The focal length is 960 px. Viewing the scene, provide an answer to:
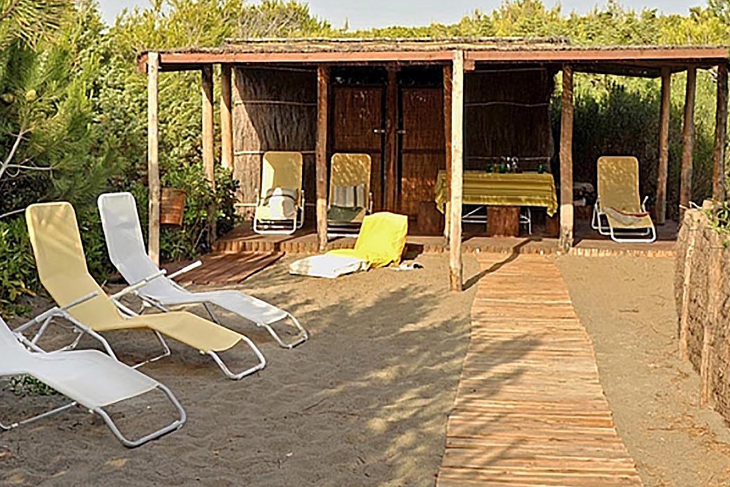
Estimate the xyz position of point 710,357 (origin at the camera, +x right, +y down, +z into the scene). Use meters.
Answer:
(2.02, 0.66, 5.68)

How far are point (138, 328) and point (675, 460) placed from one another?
331cm

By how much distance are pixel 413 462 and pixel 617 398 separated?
1.76m

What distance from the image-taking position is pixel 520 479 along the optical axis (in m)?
4.35

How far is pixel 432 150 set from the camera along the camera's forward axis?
14.2m

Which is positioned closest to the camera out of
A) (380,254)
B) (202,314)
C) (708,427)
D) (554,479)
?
(554,479)

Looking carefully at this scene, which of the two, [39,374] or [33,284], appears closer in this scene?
[39,374]

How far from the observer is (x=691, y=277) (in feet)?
21.7

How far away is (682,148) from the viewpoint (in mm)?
13626

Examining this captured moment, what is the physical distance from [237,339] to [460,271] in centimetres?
356

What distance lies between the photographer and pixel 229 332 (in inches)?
249

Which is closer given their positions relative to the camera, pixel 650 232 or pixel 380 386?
pixel 380 386

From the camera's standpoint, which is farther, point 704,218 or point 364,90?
point 364,90

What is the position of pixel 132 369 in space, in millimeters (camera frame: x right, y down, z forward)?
(-1291, 701, 5263)

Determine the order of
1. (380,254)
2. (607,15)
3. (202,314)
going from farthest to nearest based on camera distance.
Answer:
(607,15), (380,254), (202,314)

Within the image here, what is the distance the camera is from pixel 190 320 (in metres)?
6.36

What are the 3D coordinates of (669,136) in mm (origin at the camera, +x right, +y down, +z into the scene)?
(5144, -1800, 16385)

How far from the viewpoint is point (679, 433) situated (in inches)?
207

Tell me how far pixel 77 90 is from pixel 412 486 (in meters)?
5.60

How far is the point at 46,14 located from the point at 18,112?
494 centimetres

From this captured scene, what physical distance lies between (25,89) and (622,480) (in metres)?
6.23

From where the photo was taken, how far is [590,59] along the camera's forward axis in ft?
33.8

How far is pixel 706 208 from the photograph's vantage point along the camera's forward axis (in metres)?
7.01
